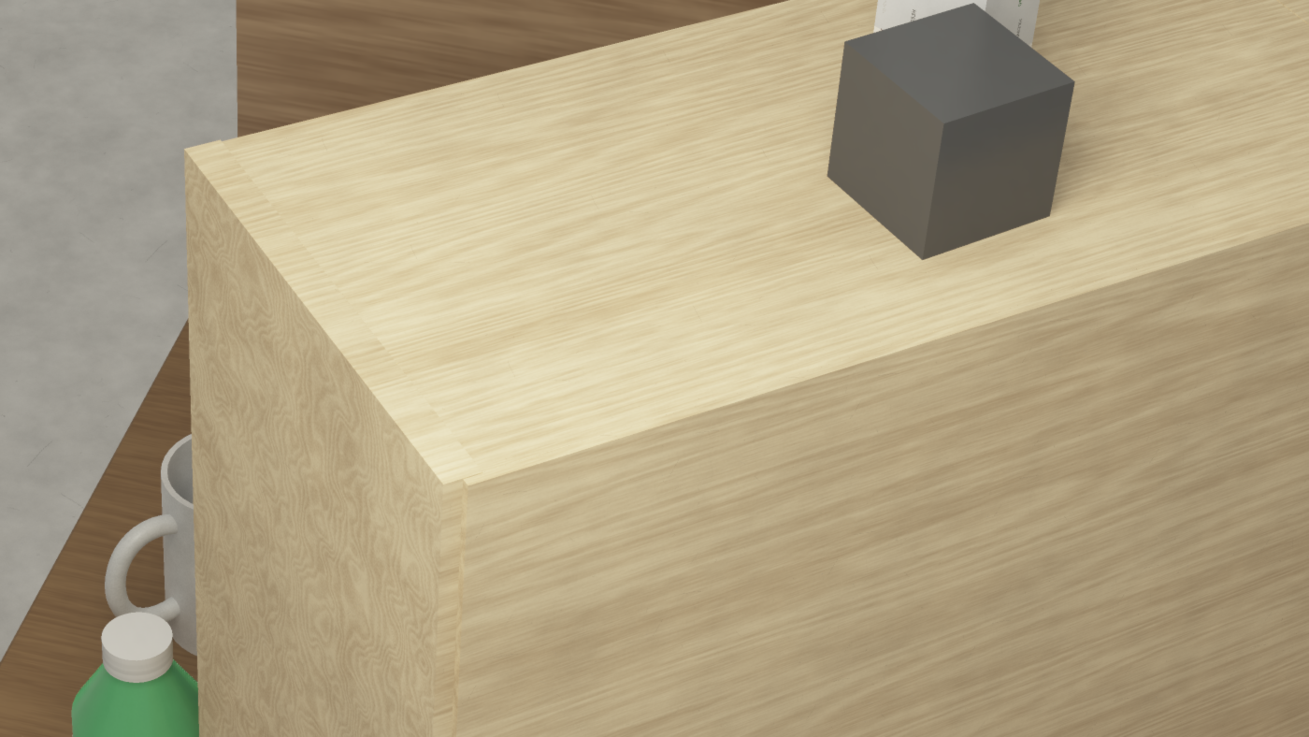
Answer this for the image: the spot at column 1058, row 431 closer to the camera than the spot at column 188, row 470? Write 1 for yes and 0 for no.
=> 1
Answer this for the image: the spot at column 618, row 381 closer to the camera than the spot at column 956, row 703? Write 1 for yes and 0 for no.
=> 1
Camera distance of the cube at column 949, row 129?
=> 108.2 cm
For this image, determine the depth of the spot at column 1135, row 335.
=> 113.7 cm
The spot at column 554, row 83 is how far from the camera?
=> 118.8 cm
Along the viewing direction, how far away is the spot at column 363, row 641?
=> 110.6 cm
